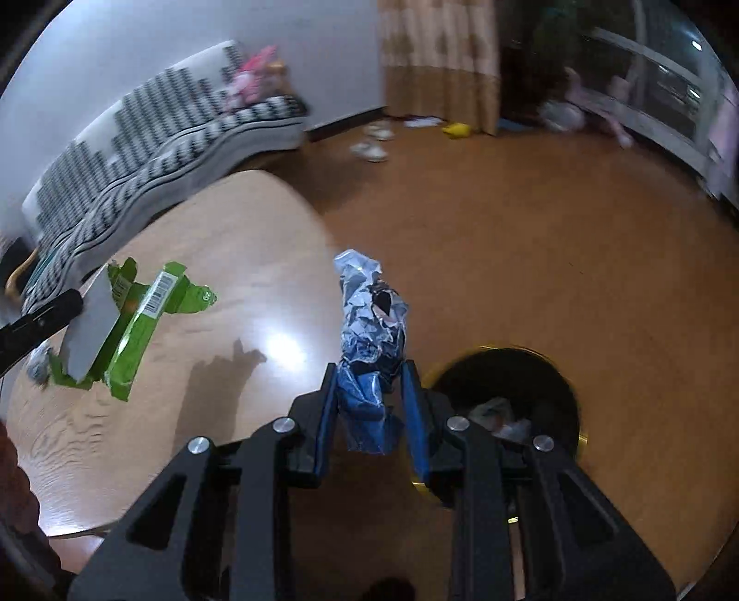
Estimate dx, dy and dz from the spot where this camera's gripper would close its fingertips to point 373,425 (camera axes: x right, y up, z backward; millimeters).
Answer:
(0, -7, 33)

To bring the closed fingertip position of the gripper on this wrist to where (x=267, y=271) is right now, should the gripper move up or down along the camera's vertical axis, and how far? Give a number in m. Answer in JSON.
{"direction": "up", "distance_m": 0.067}

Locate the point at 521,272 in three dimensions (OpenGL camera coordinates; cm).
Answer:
(44.3, 9.3, -75.0)

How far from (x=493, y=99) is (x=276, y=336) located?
1758mm

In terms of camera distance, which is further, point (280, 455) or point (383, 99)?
point (383, 99)

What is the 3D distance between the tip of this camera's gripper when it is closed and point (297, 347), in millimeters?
87

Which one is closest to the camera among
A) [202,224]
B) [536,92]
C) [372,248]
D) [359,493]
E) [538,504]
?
[538,504]

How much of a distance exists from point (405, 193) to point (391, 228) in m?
0.24

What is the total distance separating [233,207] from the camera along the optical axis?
1.193 feet

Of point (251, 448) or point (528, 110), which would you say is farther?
point (528, 110)

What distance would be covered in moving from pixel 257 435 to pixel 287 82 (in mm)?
1231

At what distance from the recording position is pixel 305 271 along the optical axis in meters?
0.24

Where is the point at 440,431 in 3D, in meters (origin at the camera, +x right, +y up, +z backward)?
(0.020, -0.037, -0.075)

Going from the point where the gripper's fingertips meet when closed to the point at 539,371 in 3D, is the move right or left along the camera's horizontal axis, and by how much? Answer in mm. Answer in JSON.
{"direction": "right", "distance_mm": 243}

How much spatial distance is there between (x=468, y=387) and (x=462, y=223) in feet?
2.12

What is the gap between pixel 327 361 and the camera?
18.6 cm

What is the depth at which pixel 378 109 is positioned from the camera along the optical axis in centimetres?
176.5

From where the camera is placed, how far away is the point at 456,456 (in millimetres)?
66

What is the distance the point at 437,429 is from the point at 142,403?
0.26 meters

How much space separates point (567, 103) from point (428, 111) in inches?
43.71

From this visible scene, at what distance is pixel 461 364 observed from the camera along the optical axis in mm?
370

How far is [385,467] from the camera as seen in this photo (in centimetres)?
51.3

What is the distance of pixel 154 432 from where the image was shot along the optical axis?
16.6 cm

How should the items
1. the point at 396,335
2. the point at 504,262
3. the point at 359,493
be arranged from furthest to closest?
the point at 504,262 > the point at 359,493 > the point at 396,335

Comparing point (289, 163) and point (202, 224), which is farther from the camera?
point (289, 163)

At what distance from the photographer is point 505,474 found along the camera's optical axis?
0.06 meters

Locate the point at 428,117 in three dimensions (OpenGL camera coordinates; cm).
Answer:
(41.1, 133.4, -168.3)
